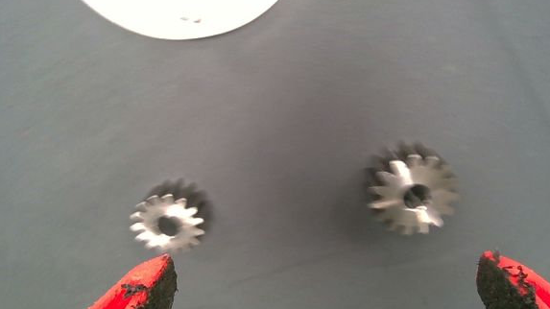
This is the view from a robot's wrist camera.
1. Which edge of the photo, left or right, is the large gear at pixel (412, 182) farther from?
left
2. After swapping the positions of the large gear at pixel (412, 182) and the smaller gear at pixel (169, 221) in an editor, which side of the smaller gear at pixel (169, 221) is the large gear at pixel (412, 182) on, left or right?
left
